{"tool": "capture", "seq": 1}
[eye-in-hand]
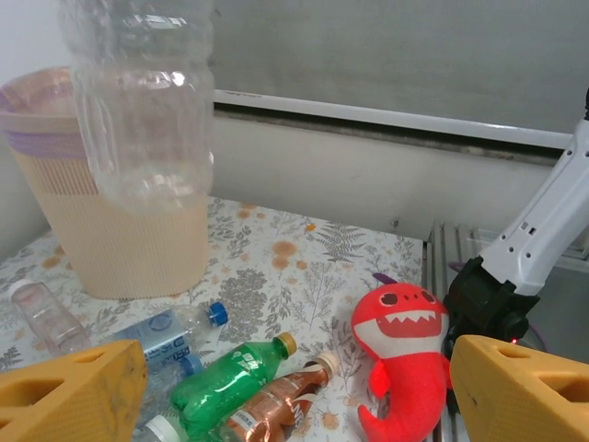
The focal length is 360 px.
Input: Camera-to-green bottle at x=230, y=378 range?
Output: About 41 cm
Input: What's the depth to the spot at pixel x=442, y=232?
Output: About 76 cm
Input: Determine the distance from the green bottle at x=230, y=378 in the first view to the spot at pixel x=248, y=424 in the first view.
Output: About 6 cm
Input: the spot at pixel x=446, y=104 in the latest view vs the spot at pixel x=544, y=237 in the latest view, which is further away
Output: The spot at pixel x=446, y=104 in the latest view
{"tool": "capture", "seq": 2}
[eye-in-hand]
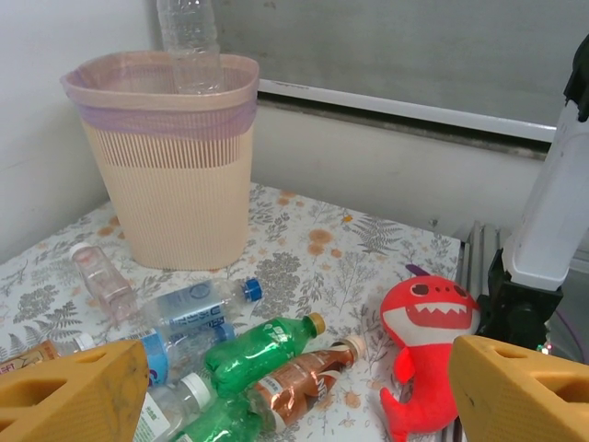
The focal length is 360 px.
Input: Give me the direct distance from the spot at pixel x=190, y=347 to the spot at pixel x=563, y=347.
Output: About 54 cm
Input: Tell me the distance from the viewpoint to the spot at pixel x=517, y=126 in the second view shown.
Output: About 68 cm
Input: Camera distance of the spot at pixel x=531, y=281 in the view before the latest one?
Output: About 40 cm
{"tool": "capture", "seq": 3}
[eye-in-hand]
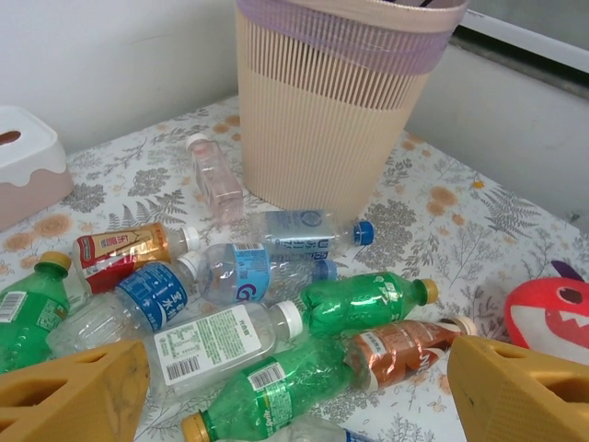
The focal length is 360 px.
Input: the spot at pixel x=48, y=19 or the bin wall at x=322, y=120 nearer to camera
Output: The bin wall at x=322, y=120
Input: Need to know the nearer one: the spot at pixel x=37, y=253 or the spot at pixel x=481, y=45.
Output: The spot at pixel x=37, y=253
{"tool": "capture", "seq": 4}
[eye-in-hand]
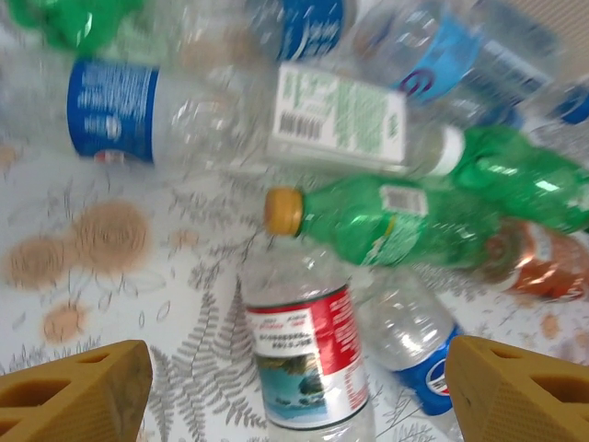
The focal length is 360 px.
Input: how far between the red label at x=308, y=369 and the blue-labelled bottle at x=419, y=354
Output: About 8 cm
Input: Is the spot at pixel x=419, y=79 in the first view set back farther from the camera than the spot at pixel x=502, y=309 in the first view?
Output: Yes
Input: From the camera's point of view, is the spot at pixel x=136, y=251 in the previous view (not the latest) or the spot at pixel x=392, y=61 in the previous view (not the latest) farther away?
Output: The spot at pixel x=136, y=251 in the previous view (not the latest)
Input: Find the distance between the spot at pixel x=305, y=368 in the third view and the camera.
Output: About 33 cm
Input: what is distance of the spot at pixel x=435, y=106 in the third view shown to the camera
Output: About 82 cm
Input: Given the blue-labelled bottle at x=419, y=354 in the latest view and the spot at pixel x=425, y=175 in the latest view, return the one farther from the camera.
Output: The spot at pixel x=425, y=175 in the latest view
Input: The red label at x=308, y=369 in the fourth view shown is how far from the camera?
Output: About 18 cm
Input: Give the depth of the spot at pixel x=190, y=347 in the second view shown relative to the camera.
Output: About 49 cm
